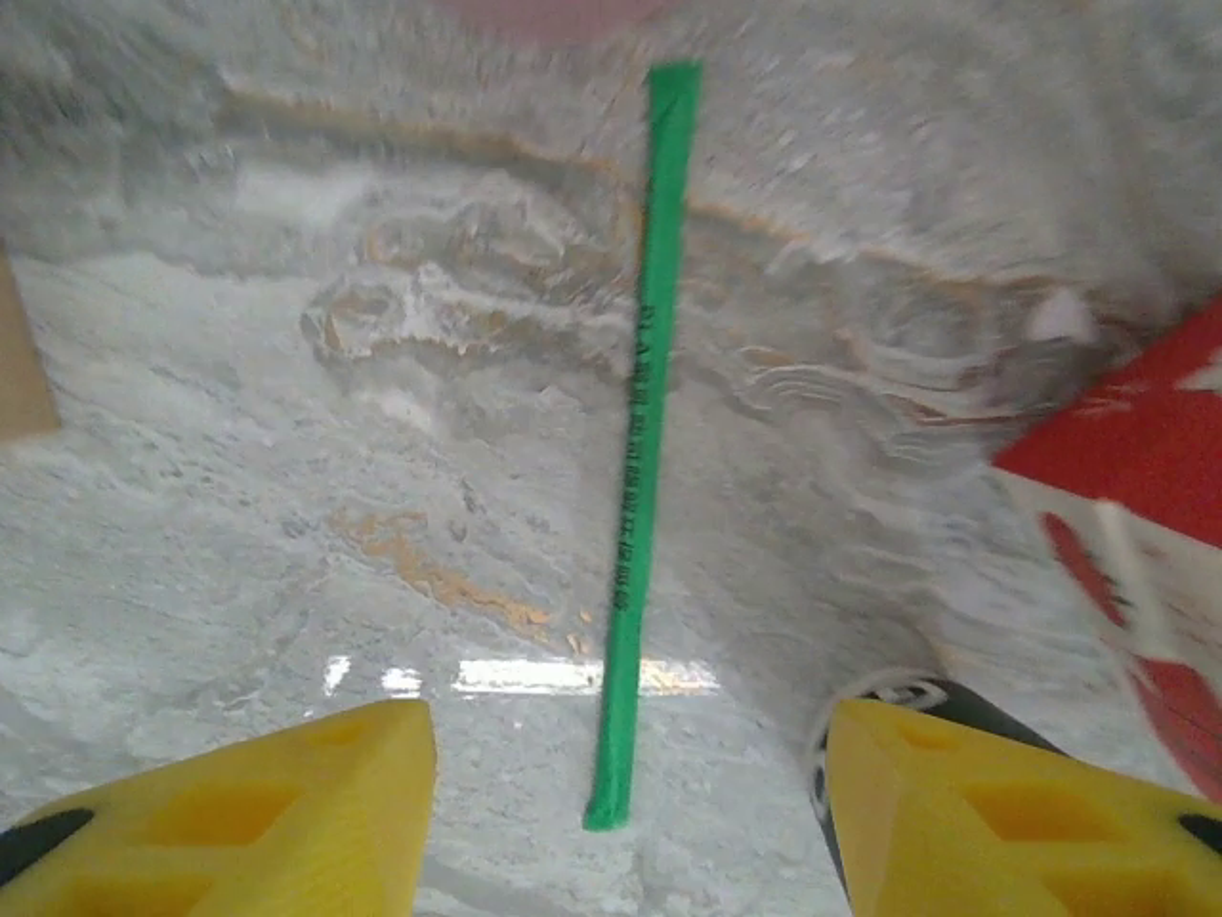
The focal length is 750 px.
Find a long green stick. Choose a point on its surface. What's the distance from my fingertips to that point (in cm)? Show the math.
Where the fingertips would meet: pixel (630, 741), depth ~ 9.3 cm
Long green stick: pixel (673, 81), depth ~ 20.7 cm
Ahead = object depth - fingertip depth = 20.7 - 9.3 = 11.4 cm
Right of the fingertips ~ 1.3 cm
Down from the fingertips ~ -14.0 cm
Distance = sqrt(ahead**2 + right**2 + down**2) = sqrt(11.4**2 + 1.3**2 + (-14.0)**2) = 18.1 cm
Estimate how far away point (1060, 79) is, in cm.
21.7
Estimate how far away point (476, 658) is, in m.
0.233
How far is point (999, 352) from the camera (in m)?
0.231
